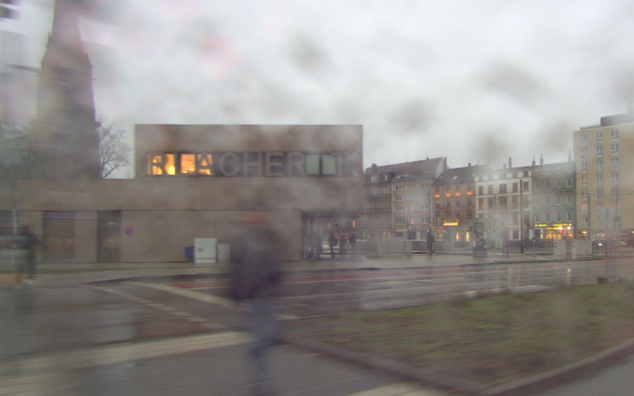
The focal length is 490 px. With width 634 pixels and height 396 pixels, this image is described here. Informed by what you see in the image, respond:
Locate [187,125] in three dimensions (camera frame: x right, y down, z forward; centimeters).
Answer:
(-721, -389, 2908)

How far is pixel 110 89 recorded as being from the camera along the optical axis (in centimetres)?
311

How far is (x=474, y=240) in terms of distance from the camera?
35.3 meters

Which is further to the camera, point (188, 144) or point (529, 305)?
point (188, 144)

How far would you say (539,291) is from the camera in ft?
38.4

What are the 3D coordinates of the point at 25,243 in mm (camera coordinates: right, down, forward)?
(-7948, 1245, 14405)

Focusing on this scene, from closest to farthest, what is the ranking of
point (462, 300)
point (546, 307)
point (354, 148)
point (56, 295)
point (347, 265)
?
point (56, 295)
point (546, 307)
point (462, 300)
point (347, 265)
point (354, 148)

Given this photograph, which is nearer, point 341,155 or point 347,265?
point 347,265

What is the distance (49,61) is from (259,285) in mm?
2473

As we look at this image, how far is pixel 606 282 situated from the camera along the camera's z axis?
13.3m

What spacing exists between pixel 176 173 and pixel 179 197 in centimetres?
132

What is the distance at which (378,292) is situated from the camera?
825 cm

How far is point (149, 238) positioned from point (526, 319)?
24701 mm

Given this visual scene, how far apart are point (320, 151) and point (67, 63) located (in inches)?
1017

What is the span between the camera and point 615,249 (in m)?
36.7

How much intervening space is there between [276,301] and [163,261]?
25487 millimetres

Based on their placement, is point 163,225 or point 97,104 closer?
point 97,104

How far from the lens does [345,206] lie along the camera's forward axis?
2818cm

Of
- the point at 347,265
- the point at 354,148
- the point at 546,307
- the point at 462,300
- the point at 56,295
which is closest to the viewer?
the point at 56,295

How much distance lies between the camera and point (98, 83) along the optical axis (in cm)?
315

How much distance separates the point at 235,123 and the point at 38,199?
1158 cm

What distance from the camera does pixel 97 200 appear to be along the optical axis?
2865 centimetres

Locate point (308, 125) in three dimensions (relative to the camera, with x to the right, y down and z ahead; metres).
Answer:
(-0.43, -3.95, 28.63)
